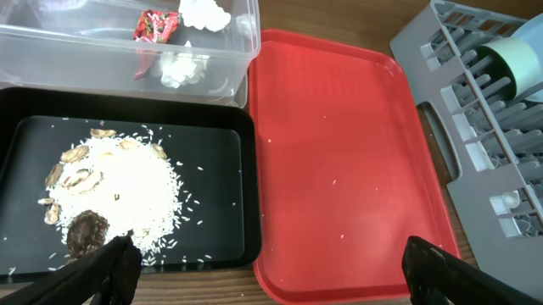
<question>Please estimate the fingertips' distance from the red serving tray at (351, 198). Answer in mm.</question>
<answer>Approximately 309 mm.</answer>
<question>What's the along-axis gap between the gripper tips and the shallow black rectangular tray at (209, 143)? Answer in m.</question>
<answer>Roughly 0.252 m ahead of the tips.</answer>
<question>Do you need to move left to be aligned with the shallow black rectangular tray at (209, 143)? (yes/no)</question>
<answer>Yes.</answer>
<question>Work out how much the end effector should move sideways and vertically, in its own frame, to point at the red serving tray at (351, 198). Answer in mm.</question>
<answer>In gripper coordinates, pointing the fingers straight at the red serving tray at (351, 198) calls for a shift of 111 mm to the right and 153 mm down.</answer>
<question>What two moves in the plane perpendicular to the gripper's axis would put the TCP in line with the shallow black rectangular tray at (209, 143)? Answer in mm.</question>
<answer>Go 79 mm to the left and 72 mm down.</answer>
